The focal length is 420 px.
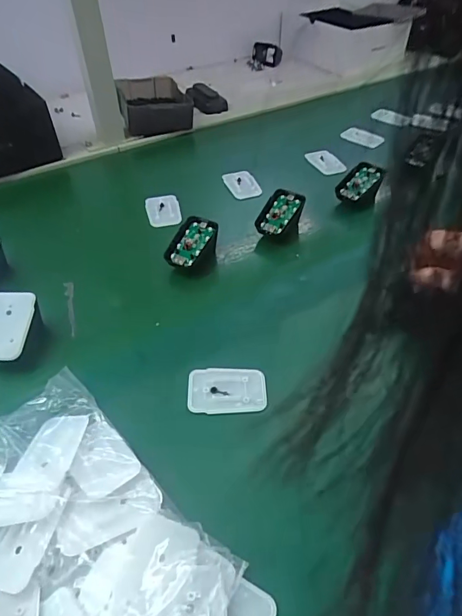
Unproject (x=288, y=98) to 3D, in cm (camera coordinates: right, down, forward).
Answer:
(11.8, -42.7, 86.6)

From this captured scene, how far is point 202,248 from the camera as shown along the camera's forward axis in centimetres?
49.5

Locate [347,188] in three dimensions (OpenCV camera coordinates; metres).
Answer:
(0.164, -0.168, 0.595)

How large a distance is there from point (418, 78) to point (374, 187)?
0.60 m

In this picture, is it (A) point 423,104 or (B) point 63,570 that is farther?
(A) point 423,104

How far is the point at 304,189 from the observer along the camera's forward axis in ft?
2.71

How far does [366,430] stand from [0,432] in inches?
12.55

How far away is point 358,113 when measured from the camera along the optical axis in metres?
0.96

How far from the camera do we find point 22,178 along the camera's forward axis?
0.63 meters

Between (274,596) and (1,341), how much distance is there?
0.31 metres

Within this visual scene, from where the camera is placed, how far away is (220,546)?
296 mm

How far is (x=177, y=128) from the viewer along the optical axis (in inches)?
30.73

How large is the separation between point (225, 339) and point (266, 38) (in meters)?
1.10

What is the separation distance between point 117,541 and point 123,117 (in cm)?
66.3

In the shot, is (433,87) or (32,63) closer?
(32,63)

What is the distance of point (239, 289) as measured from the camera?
51.7cm

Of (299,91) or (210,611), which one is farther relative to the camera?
(299,91)

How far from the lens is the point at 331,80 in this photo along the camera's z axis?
0.87 m

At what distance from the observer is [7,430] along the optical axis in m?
0.34

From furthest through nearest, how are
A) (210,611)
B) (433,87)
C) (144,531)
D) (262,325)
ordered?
1. (433,87)
2. (262,325)
3. (144,531)
4. (210,611)

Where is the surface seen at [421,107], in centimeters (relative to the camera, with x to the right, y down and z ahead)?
(46.5, -48.9, 103.6)

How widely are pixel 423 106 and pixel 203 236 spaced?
83.2cm

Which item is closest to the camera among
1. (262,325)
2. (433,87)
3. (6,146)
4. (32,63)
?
(262,325)
